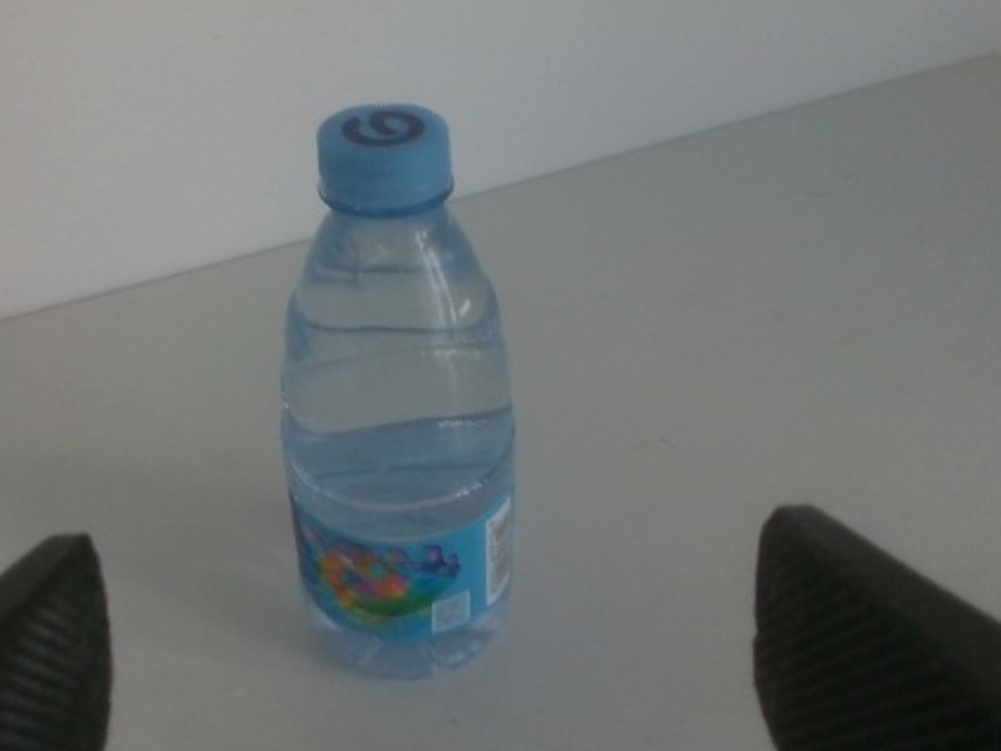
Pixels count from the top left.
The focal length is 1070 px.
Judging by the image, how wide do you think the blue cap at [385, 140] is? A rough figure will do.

about 3 centimetres

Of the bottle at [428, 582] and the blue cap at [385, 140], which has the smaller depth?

the blue cap

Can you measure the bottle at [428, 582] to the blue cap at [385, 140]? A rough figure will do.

about 12 centimetres

